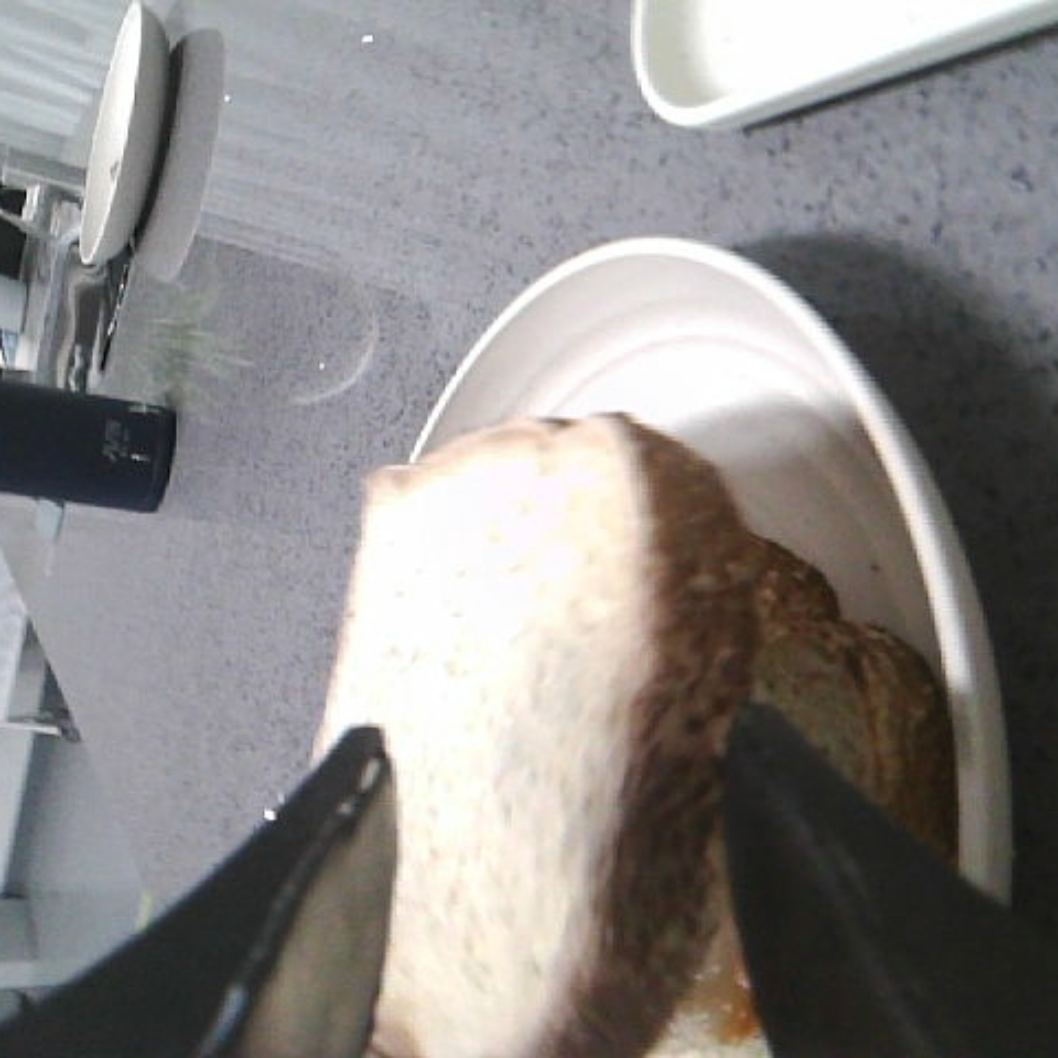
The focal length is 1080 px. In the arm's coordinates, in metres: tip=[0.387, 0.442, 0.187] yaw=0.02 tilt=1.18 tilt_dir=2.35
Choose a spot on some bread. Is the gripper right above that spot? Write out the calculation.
Bread: pixel (545, 651)
Going straight down, the gripper lands at: (948, 819)
Error right in the picture: about -0.032 m
Error up in the picture: about 0.025 m
Picture right, in the arm's axes = (cos(yaw), sin(yaw)) = (cos(0.02), sin(0.02)) = (1.000, 0.020)
Picture up, in the arm's axes = (-sin(yaw), cos(yaw)) = (-0.020, 1.000)
Move = error right * picture right + error up * picture up = -0.032 * (1.000, 0.020) + 0.025 * (-0.020, 1.000) = (-0.033, 0.024) m
Goal = tip + move = (0.387, 0.442) + (-0.033, 0.024) = (0.354, 0.466) m
Length of the move = sqrt((-0.033)^2 + 0.024^2) = 0.041 m
Lined up (within 0.02 m)? 0.041 >= 0.02, so no
